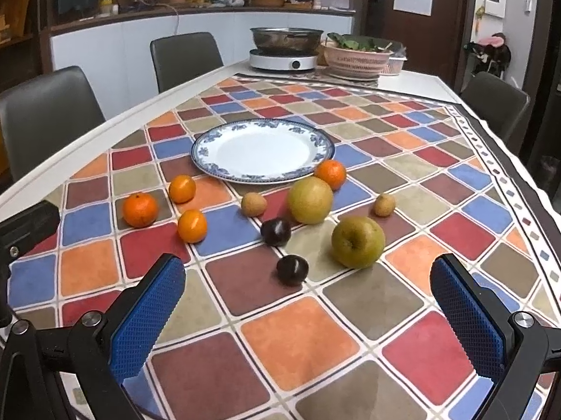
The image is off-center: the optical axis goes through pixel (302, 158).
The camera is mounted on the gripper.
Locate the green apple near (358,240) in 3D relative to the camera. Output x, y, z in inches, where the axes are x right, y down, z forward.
(1.7, 2.5, 9.8)
